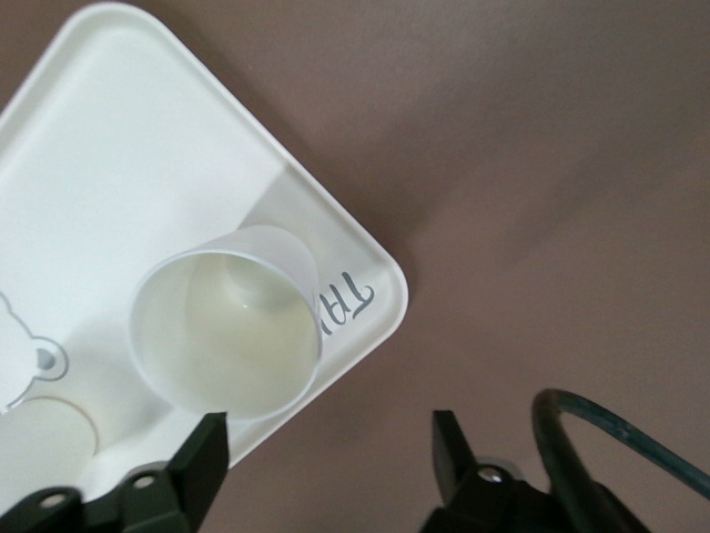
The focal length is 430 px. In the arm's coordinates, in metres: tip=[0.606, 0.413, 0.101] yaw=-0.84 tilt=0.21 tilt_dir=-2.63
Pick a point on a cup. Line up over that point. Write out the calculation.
Cup: pixel (225, 321)
Going straight down, the gripper lands at: (344, 320)
Gap right in the picture ≈ -0.061 m
Gap up in the picture ≈ 0.010 m
Picture right, in the arm's axes = (cos(yaw), sin(yaw)) = (cos(-0.84), sin(-0.84)) = (0.667, -0.745)
Picture up, in the arm's axes = (-sin(yaw), cos(yaw)) = (0.745, 0.667)
Move = gap right × picture right + gap up × picture up = -0.061 × (0.667, -0.745) + 0.010 × (0.745, 0.667) = (-0.033, 0.052) m
New position = tip + move = (0.606, 0.413) + (-0.033, 0.052) = (0.573, 0.465) m
Distance to move = √((-0.033)² + 0.052²) = 0.062 m
Already lined up (within 0.02 m)? 0.062 ≥ 0.02, so no
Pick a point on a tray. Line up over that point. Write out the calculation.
Tray: pixel (134, 160)
Going straight down, the gripper lands at: (344, 320)
Gap right in the picture ≈ -0.108 m
Gap up in the picture ≈ 0.092 m
Picture right, in the arm's axes = (cos(yaw), sin(yaw)) = (cos(-0.84), sin(-0.84)) = (0.667, -0.745)
Picture up, in the arm's axes = (-sin(yaw), cos(yaw)) = (0.745, 0.667)
Move = gap right × picture right + gap up × picture up = -0.108 × (0.667, -0.745) + 0.092 × (0.745, 0.667) = (-0.003, 0.142) m
New position = tip + move = (0.606, 0.413) + (-0.003, 0.142) = (0.603, 0.555) m
Distance to move = √((-0.003)² + 0.142²) = 0.142 m
Already lined up (within 0.02 m)? 0.142 ≥ 0.02, so no
